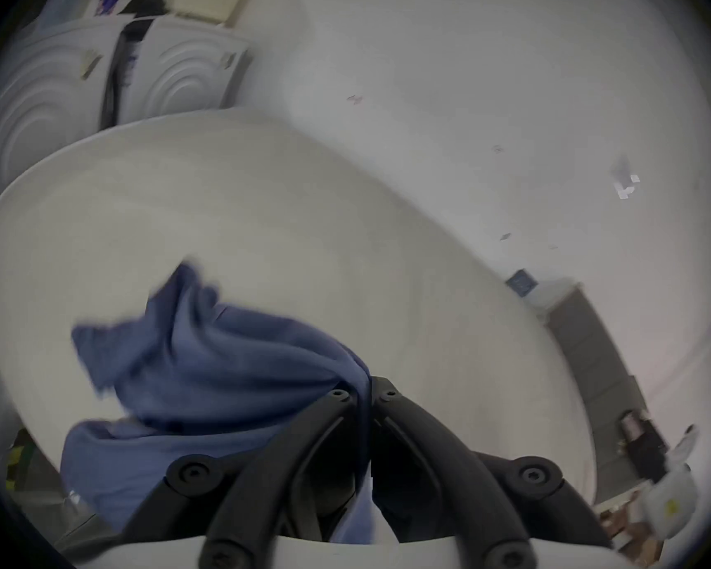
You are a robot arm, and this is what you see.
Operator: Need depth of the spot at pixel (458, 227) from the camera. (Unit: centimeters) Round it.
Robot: 107 cm
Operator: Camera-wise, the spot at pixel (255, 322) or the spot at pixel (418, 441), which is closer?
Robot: The spot at pixel (418, 441)
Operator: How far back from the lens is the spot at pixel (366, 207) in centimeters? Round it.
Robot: 69 cm
